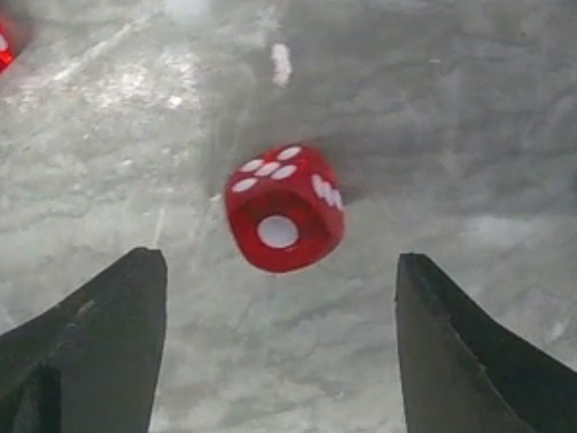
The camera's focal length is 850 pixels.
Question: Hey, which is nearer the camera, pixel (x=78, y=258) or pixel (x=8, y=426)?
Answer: pixel (x=8, y=426)

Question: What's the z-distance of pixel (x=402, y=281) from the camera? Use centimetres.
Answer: 13.5

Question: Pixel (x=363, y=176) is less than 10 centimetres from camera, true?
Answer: No.

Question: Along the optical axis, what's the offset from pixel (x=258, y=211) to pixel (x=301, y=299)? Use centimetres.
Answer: 2.7

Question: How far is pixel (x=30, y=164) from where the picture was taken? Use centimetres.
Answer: 16.9

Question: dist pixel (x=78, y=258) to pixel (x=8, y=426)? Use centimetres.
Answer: 10.4

